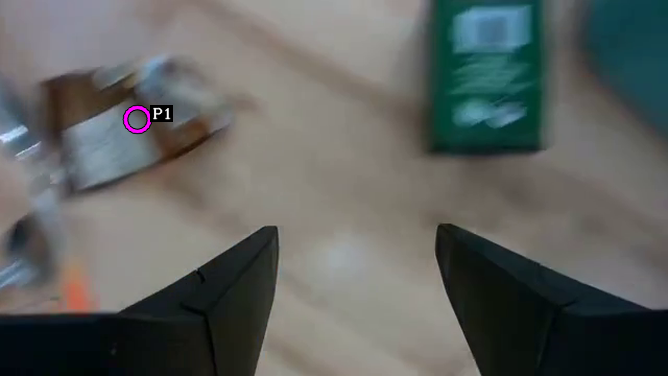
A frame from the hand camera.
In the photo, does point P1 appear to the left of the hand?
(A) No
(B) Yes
B
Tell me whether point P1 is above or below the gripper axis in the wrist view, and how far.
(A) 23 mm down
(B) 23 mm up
B
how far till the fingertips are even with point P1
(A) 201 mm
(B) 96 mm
B
